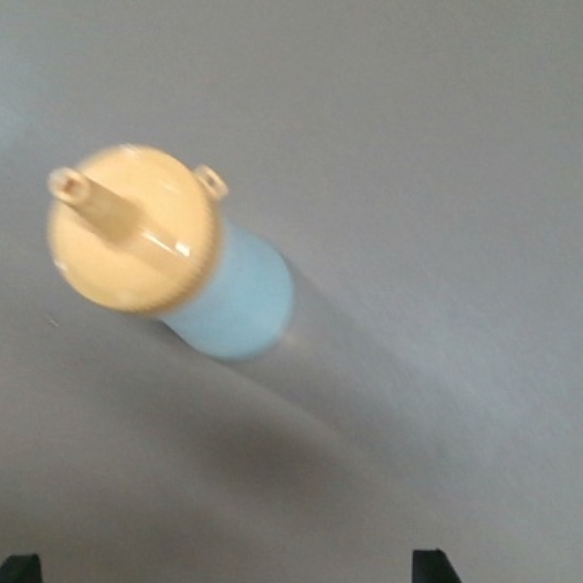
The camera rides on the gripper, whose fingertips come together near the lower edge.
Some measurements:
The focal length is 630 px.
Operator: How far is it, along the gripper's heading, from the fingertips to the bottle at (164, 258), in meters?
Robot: 0.040 metres
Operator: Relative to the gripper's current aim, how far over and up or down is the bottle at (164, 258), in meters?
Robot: Left 0.022 metres and up 0.079 metres
